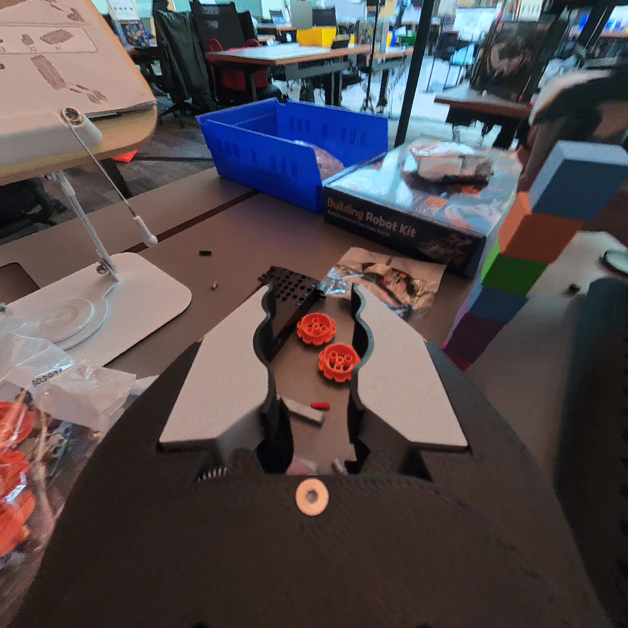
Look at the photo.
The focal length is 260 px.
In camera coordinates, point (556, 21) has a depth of 102.3cm.
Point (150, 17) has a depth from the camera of 438.3cm.
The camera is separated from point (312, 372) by 24.7cm.
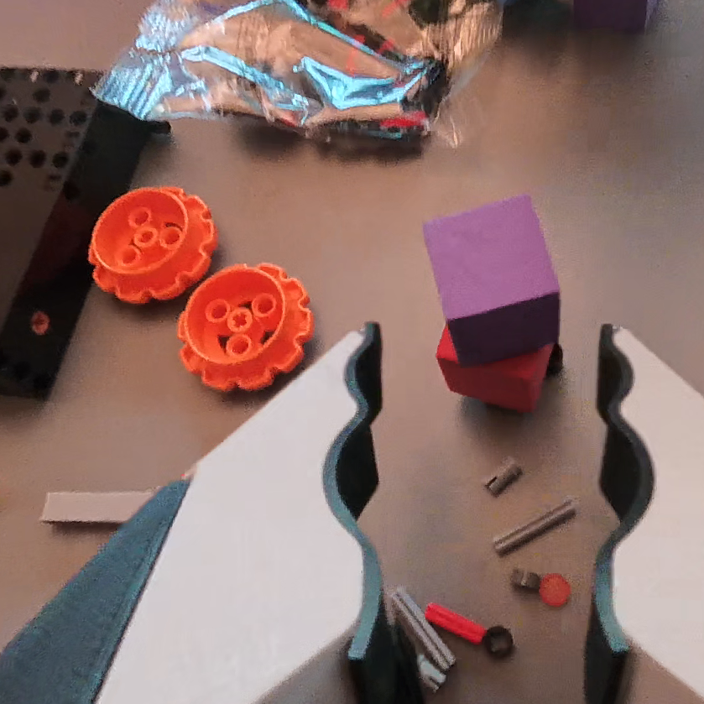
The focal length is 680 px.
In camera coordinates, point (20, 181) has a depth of 23.5cm.
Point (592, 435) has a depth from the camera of 17.4cm.
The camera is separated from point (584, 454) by 17.2cm.
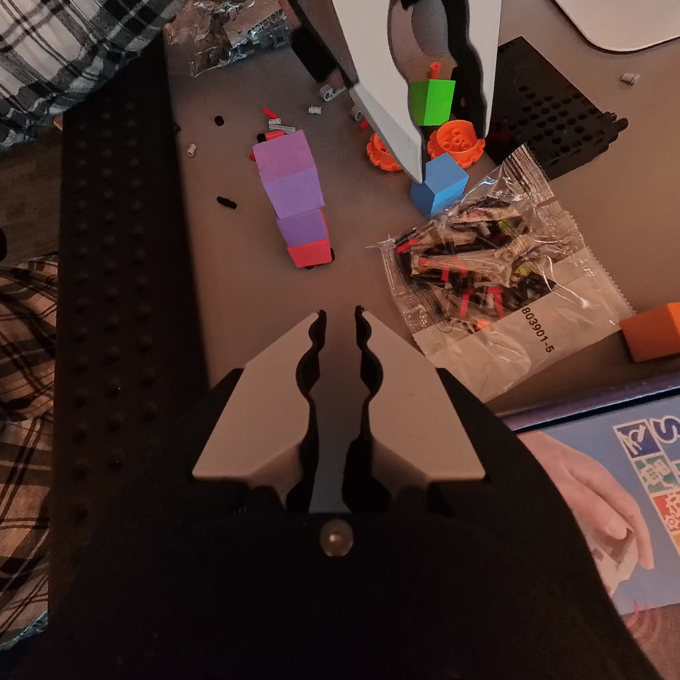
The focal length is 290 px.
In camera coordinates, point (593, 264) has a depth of 17.8cm.
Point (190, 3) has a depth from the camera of 27.6cm.
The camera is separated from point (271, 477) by 6.6cm.
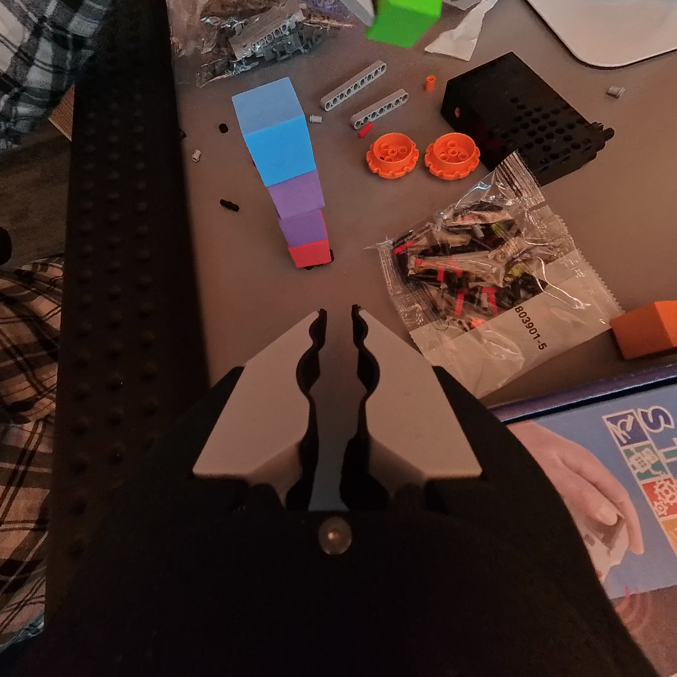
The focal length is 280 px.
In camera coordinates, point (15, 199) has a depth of 132.8cm.
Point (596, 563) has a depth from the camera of 9.8cm.
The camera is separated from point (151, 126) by 24.7cm.
